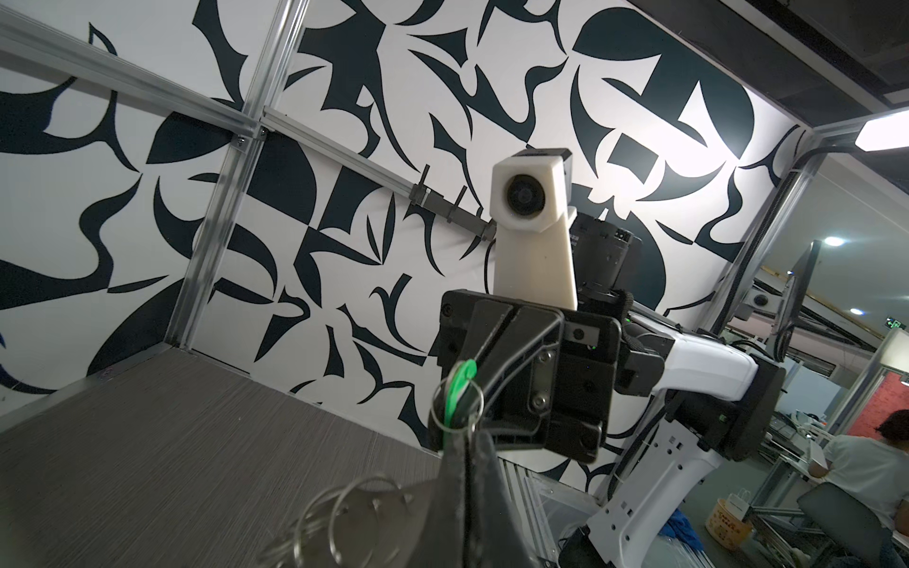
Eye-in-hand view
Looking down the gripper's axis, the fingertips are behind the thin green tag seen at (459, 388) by 2.3 cm.
